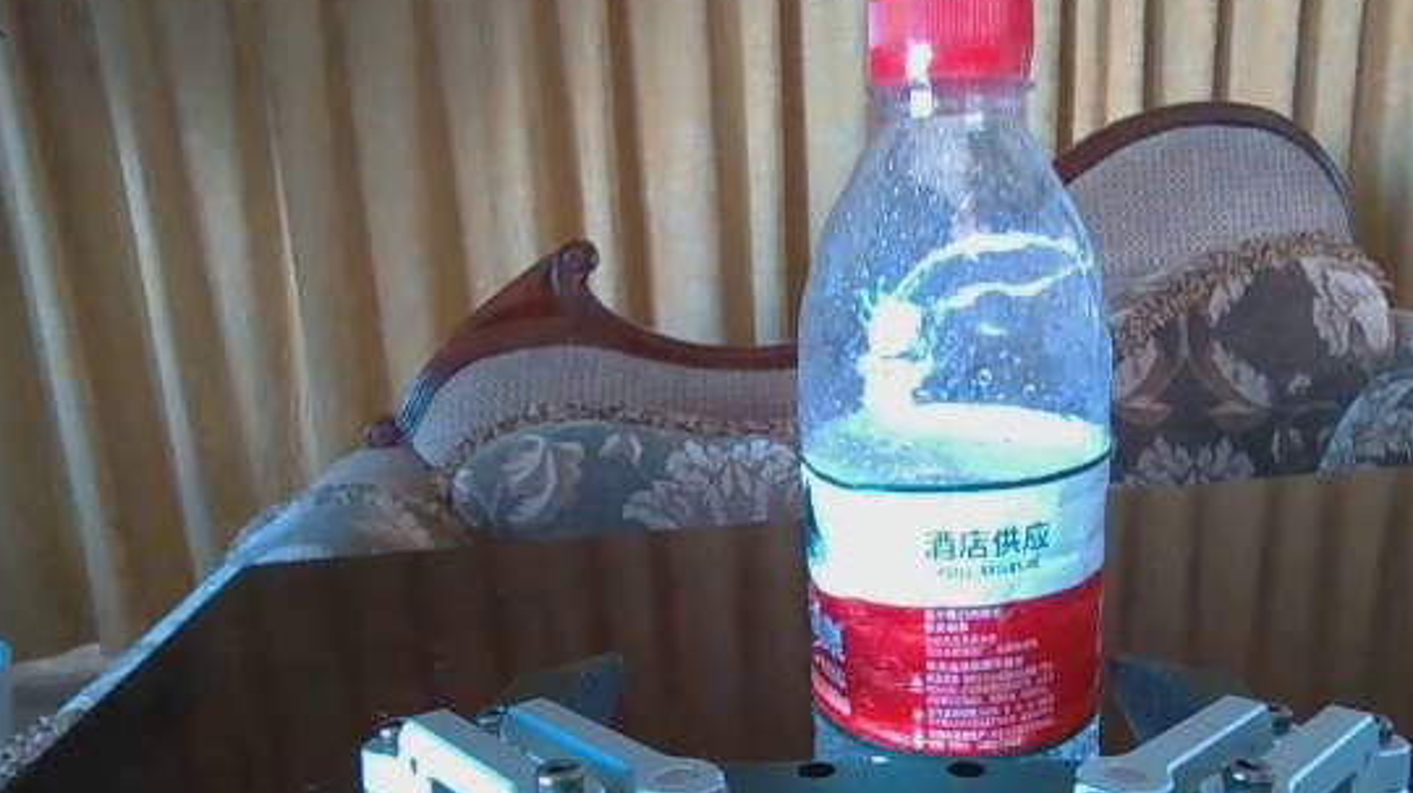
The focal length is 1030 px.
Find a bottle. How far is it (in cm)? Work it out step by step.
Location: (953, 323)
Edge pixels: (799, 365), (1110, 365)
Apparent size = 1110 − 799 = 311 px
Actual size ≈ 6.3 cm
Depth = focal length × actual size / apparent size = 1030 × 6.3 / 311 = 20.9 cm
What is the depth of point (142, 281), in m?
2.010
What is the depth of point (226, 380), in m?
2.096
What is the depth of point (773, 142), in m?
2.151
